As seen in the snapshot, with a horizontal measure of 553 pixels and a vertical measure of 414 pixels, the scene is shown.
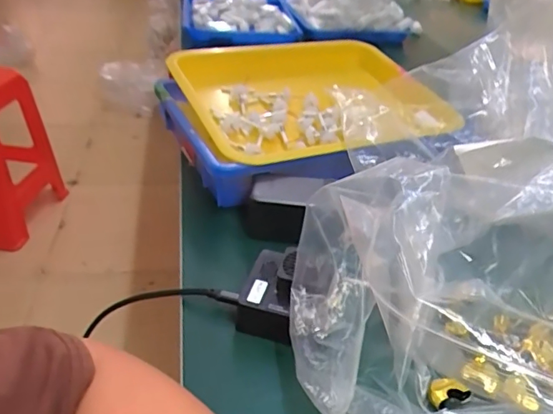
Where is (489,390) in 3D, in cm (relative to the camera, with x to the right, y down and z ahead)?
(15.5, 13.4, 35.9)

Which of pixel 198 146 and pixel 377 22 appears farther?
pixel 377 22

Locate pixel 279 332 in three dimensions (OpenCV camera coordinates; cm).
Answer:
(0.3, 10.0, 39.0)

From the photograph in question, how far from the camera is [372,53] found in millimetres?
735

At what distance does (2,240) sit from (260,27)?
3.288 ft

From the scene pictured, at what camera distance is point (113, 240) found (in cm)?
185.9

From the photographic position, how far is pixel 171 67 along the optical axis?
617 mm

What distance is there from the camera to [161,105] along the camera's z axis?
64.1cm

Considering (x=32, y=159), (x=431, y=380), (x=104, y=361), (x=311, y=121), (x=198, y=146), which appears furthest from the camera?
(x=32, y=159)

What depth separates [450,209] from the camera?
38.2 cm

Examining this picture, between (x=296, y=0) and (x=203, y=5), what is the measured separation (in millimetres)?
272

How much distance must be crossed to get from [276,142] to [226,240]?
13.6 centimetres

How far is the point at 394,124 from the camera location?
0.587 m

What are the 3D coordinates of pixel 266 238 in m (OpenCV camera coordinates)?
(-0.010, 0.032, 0.494)

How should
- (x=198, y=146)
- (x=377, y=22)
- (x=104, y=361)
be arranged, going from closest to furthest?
(x=104, y=361) < (x=198, y=146) < (x=377, y=22)

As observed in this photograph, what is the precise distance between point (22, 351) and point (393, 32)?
1.013 meters

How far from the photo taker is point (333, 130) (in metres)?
0.584

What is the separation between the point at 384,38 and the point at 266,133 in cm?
64.7

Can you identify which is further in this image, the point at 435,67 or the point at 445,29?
the point at 445,29

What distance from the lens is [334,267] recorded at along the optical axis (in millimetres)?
381

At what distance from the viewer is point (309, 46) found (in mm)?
740

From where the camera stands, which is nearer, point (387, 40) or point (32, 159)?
point (387, 40)

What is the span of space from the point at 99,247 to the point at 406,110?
5.075 ft
